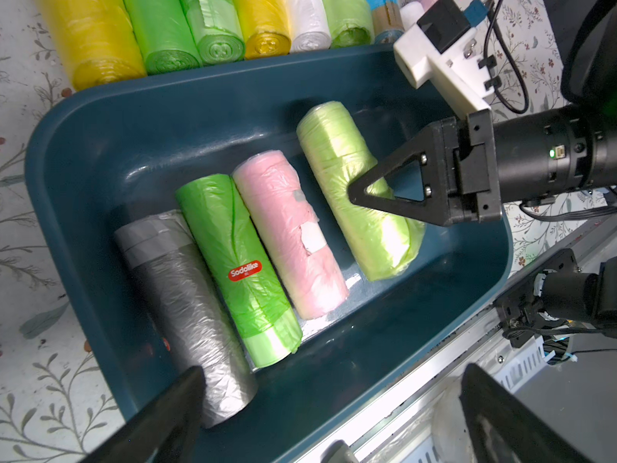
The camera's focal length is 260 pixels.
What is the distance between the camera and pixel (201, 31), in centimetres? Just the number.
21.7

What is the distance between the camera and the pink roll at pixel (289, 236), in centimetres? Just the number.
20.6

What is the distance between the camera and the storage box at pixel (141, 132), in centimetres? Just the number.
20.0

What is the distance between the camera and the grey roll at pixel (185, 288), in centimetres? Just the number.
19.2

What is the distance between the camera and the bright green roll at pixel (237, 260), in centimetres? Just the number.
20.0

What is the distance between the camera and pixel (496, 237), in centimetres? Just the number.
27.0

